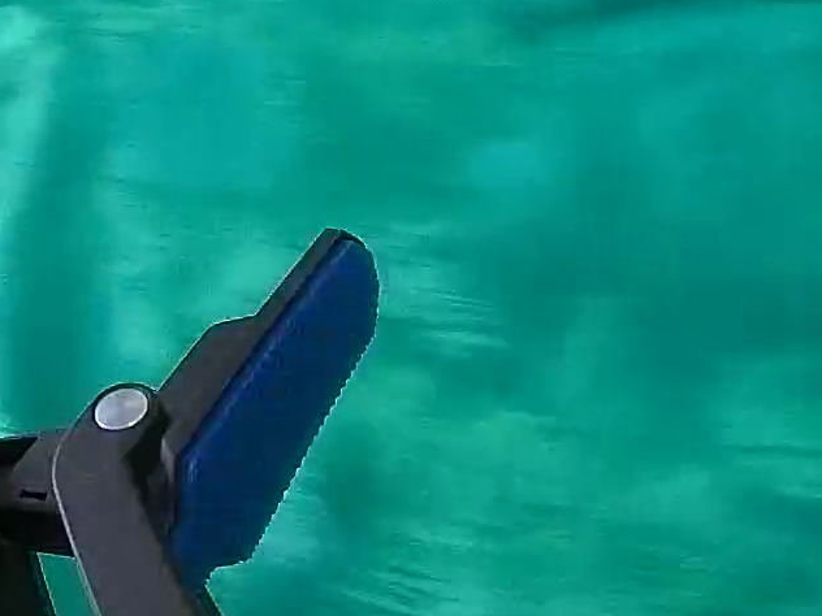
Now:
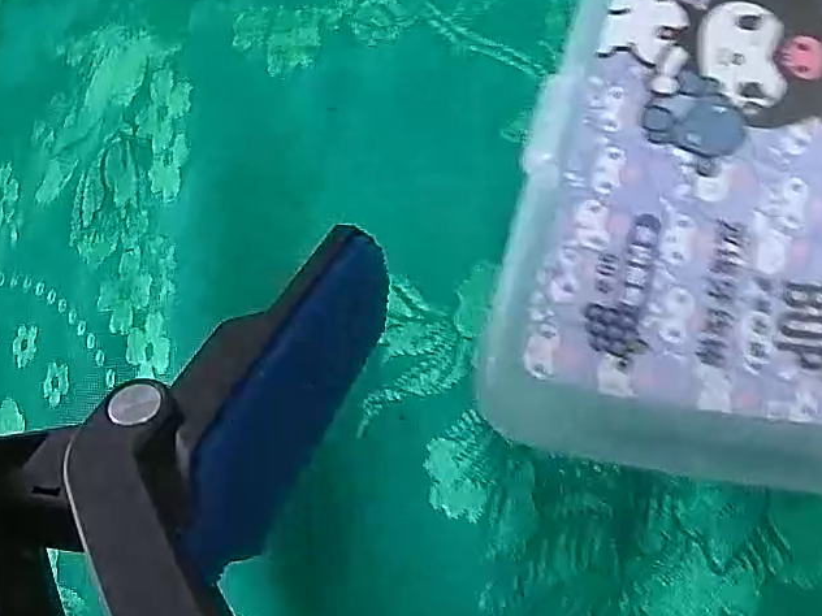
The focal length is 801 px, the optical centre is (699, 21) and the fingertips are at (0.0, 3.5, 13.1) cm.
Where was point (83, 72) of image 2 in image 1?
out of view
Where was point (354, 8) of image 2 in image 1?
[178, 10]
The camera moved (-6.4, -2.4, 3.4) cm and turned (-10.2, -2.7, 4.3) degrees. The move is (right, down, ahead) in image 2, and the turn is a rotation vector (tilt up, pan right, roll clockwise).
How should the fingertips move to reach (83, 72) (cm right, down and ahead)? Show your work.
Same point in image 1: out of view, so can't triangulate
Estimated depth ≈ 15.0 cm
Right of the camera ≈ -14.8 cm
Down from the camera ≈ 1.2 cm
Offset = (right, down, depth) - fingertips = (-14.8, 1.2, 15.0) - (0.0, 3.5, 13.1) = (-14.8, -2.3, 1.9) cm
Would closing now pinch that exact spot? no
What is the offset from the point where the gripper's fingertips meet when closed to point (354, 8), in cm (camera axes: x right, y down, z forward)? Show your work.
Same point in image 1: (178, 10)
Lens distortion: too large to triangulate
Estimated depth ≈ 16.2 cm
Right of the camera ≈ -7.5 cm
Down from the camera ≈ -0.3 cm
Offset = (right, down, depth) - fingertips = (-7.5, -0.3, 16.2) - (0.0, 3.5, 13.1) = (-7.5, -3.8, 3.1) cm
Would closing now pinch that exact spot? no
